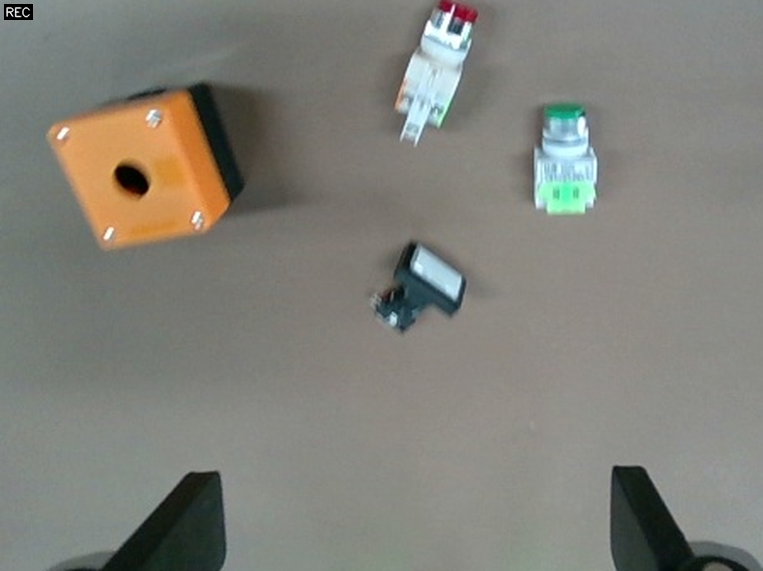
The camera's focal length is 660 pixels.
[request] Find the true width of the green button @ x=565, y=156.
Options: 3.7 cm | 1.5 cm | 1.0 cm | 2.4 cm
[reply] 3.7 cm
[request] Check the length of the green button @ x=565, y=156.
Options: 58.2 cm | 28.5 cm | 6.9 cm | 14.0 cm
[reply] 6.9 cm
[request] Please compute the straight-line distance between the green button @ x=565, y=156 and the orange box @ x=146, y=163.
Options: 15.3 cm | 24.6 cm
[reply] 24.6 cm
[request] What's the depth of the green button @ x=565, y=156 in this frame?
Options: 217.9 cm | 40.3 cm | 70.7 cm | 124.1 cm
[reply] 40.3 cm
